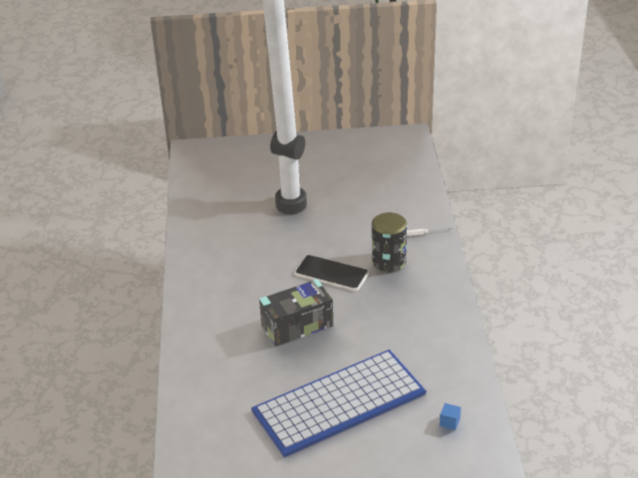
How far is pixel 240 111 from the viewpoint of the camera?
2786 mm

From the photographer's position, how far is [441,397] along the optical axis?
210.7 cm

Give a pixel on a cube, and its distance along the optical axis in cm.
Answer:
(450, 416), 202.8 cm

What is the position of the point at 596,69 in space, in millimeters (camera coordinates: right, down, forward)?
(1063, -651, 4324)

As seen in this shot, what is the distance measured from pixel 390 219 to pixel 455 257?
178 millimetres

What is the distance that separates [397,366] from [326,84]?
87.8 cm

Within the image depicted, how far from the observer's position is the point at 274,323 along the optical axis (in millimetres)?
2189

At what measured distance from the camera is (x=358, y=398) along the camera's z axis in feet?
6.865

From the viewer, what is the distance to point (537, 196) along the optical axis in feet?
12.121

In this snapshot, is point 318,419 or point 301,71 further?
point 301,71

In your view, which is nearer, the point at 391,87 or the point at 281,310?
the point at 281,310

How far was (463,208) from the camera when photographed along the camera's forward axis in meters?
3.656

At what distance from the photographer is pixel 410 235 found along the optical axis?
8.148 ft

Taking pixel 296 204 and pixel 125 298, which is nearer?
pixel 296 204

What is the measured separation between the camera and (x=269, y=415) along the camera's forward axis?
2.062 m

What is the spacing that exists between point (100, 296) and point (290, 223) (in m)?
1.039

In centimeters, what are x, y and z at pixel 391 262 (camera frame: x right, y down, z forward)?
(15.2, 4.9, 237.4)

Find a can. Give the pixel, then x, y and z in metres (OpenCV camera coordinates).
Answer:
(389,242), at (0.146, 0.007, 2.341)

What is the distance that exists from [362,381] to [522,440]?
909mm
